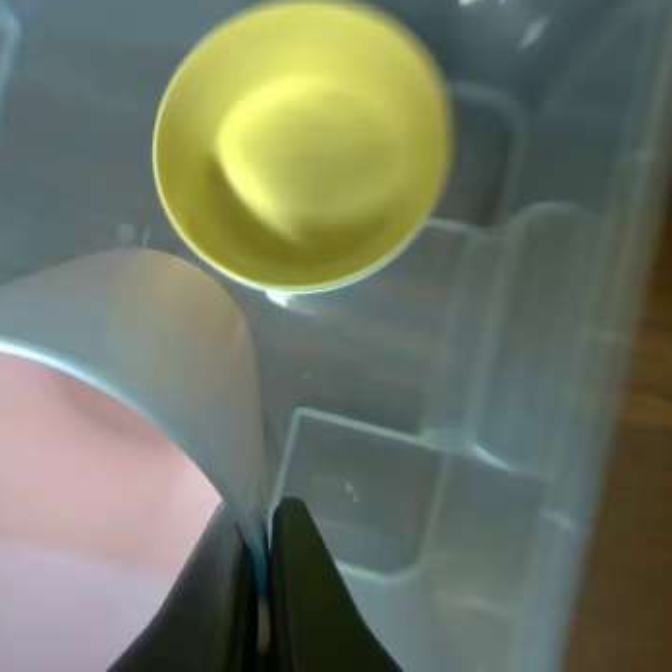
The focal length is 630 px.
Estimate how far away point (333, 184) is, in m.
0.294
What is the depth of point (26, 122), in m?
0.349
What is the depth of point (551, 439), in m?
0.290
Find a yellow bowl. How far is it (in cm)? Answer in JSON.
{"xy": [302, 130], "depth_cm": 29.9}
